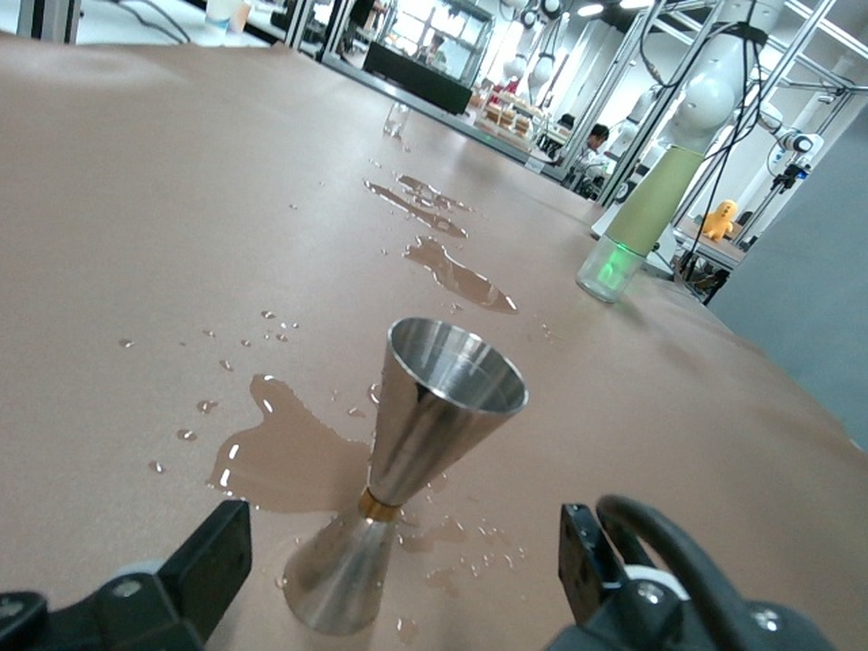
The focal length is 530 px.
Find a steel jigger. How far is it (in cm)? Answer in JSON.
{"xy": [421, 419], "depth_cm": 15.1}
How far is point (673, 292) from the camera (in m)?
1.10
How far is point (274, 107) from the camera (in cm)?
88.4
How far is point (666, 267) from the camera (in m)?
1.23
